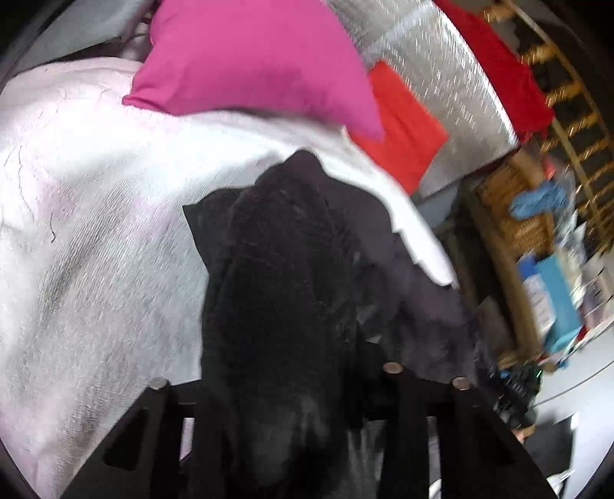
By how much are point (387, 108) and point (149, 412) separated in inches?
32.94

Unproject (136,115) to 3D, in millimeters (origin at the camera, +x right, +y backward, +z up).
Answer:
(-168, -151, 145)

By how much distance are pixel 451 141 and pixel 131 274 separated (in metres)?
1.068

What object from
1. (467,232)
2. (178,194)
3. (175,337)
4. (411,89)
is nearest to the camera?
(175,337)

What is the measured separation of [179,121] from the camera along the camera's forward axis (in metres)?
0.186

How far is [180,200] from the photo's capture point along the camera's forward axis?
0.160 m

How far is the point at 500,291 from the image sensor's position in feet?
2.587

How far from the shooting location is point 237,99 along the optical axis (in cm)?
22.1

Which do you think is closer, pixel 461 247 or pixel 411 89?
pixel 411 89

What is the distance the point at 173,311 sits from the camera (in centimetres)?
12.7

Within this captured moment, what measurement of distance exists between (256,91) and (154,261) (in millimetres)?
224

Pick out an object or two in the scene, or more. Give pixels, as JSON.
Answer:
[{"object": "bed", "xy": [96, 230]}, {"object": "black garment", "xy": [284, 276]}]

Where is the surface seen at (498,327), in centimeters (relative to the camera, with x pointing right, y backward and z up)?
(78.7, -70.3, -26.5)

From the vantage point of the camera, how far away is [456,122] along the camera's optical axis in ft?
2.201

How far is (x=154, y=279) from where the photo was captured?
12.6 centimetres

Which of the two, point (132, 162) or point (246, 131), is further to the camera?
point (246, 131)

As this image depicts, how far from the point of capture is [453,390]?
6.2cm

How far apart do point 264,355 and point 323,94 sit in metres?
0.317
